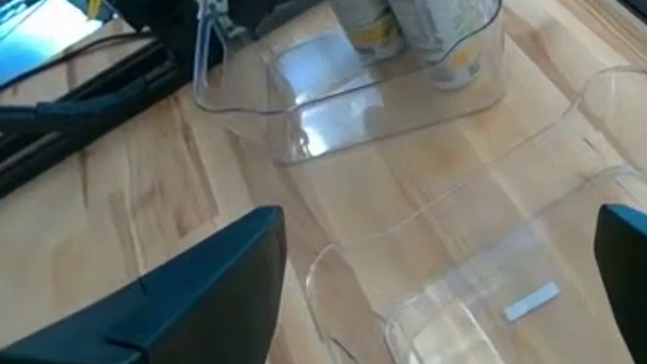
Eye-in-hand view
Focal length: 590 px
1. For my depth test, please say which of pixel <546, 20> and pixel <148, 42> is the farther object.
pixel <148, 42>
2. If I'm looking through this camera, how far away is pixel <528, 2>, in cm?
~52.3 cm
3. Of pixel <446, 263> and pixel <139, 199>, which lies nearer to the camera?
pixel <446, 263>
